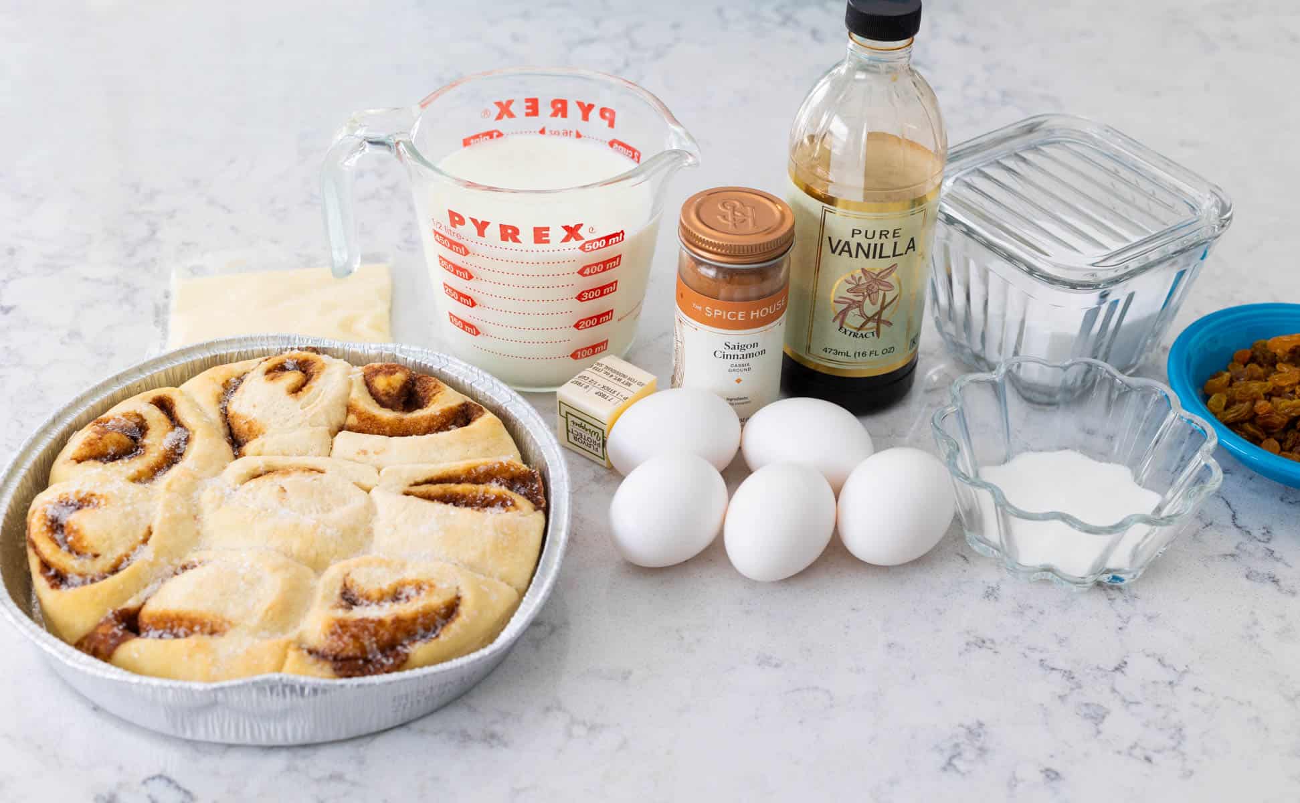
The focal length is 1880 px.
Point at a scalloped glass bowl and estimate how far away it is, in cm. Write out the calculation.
Location: (1086, 430)
Edges: (935, 435), (1213, 492)
Size in the image = sqrt((1213 - 935)^2 + (492 - 435)^2) = 284 px
Actual size ≈ 12.0 cm
Depth = focal length * actual size / size in the image = 1880 * 12.0 / 284 = 79.4 cm
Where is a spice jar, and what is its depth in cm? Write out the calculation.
Location: (732, 294)
Edges: (737, 187), (743, 421)
Size in the image = sqrt((743 - 737)^2 + (421 - 187)^2) = 234 px
Actual size ≈ 9.6 cm
Depth = focal length * actual size / size in the image = 1880 * 9.6 / 234 = 77.1 cm
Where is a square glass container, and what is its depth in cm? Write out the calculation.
Location: (1066, 245)
Edges: (931, 270), (1230, 211)
Size in the image = sqrt((1230 - 931)^2 + (270 - 211)^2) = 305 px
Actual size ≈ 13.6 cm
Depth = focal length * actual size / size in the image = 1880 * 13.6 / 305 = 83.8 cm
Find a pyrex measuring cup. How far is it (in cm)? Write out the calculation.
Location: (525, 239)
Edges: (362, 112), (642, 296)
Size in the image = sqrt((642 - 362)^2 + (296 - 112)^2) = 335 px
Actual size ≈ 14.8 cm
Depth = focal length * actual size / size in the image = 1880 * 14.8 / 335 = 83.1 cm
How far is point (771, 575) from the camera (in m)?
0.746
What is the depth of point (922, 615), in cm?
75.6
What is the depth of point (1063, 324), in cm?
82.0
